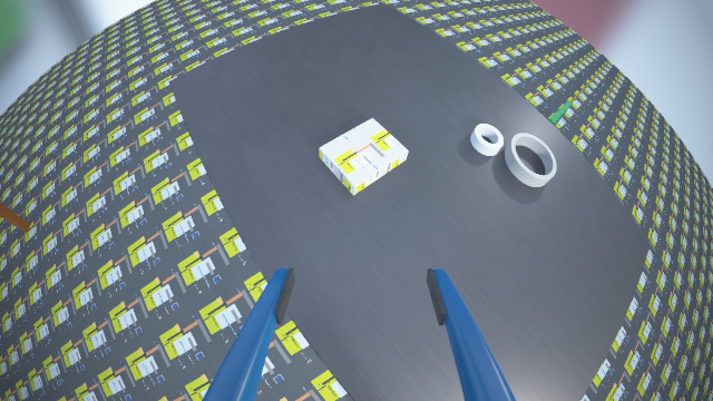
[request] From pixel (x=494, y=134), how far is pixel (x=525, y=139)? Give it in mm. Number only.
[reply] 63
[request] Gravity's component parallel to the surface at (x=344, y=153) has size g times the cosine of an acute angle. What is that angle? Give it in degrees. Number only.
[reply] 90
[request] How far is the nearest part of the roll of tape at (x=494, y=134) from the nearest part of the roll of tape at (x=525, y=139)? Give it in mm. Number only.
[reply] 11
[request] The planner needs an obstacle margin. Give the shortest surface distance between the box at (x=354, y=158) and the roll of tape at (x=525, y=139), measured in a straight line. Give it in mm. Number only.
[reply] 169
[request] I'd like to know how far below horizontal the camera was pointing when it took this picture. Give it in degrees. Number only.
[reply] 62
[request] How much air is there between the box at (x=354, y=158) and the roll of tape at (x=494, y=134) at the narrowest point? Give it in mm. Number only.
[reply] 120
